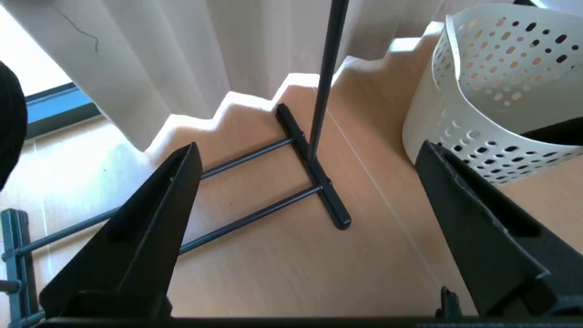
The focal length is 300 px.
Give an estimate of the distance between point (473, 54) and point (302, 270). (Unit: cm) The Euclidean distance from point (473, 54) to point (302, 270) measures 73.0 centimeters.
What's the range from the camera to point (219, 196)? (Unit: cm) From the viewpoint of this photo, point (219, 196) is 80.6 centimeters away.
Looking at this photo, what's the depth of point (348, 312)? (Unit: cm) Point (348, 312) appears at a camera distance of 67.6 centimeters.
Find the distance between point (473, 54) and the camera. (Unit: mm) From where the picture was taken, point (473, 54) is about 793 millimeters away.
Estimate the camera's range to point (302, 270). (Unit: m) Point (302, 270) is at a depth of 0.726 meters.
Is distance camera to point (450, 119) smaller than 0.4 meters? No
